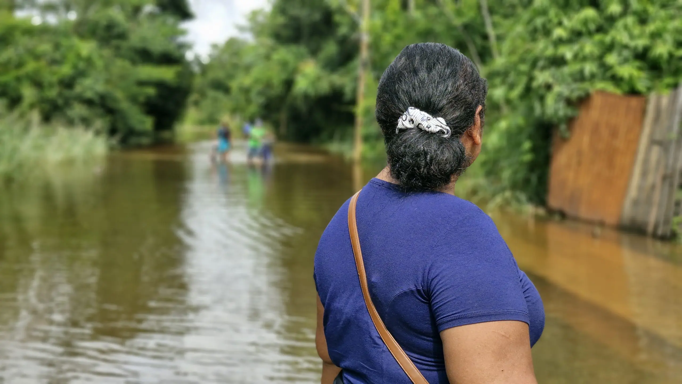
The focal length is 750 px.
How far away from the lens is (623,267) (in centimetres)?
811

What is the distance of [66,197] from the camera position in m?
13.8

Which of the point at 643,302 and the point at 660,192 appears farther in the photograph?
the point at 660,192

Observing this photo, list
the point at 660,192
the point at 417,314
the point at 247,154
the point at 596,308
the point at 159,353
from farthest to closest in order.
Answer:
the point at 247,154 → the point at 660,192 → the point at 596,308 → the point at 159,353 → the point at 417,314

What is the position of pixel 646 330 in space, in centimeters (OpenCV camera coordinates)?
(244, 110, 595)

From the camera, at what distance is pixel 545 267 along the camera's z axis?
8.19 meters

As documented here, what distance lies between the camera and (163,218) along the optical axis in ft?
38.0

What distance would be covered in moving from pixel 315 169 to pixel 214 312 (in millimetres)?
16058

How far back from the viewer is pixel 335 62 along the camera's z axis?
36.8 meters

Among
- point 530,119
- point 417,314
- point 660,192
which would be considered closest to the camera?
point 417,314

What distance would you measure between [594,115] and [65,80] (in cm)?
2296

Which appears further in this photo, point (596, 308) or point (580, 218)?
point (580, 218)

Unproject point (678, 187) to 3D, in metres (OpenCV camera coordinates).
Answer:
(4.18, -0.06, 9.24)

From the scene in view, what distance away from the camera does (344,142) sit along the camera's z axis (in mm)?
36906

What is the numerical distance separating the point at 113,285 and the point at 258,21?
42760 millimetres

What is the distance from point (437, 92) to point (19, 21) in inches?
1080

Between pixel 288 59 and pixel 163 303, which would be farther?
pixel 288 59

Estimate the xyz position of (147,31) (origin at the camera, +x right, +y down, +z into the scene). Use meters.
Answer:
(-11.24, -9.32, 43.25)

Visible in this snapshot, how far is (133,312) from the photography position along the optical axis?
642 centimetres

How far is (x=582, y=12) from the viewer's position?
10.9 metres

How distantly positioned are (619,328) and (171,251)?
5.29 m

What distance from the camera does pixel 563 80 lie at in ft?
36.2

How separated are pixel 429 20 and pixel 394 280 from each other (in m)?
19.5
